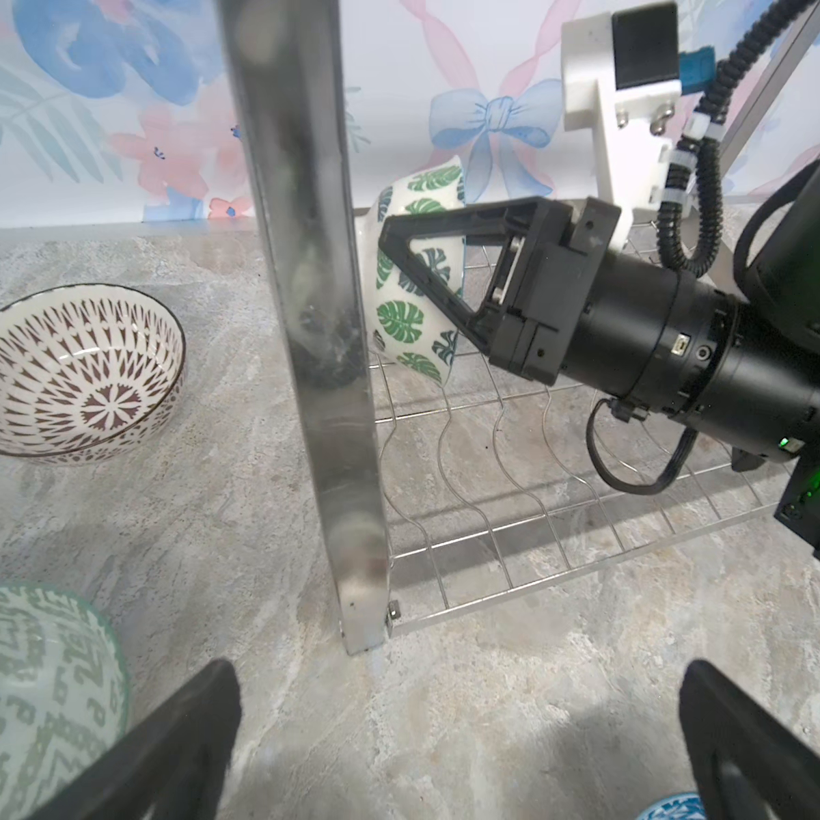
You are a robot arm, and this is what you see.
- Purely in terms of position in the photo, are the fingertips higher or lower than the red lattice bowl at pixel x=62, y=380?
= lower
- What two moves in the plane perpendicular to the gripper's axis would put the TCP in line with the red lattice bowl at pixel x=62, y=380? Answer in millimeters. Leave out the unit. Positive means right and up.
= [-254, -23]
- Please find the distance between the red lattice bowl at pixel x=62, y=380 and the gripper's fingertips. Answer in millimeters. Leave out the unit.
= 334
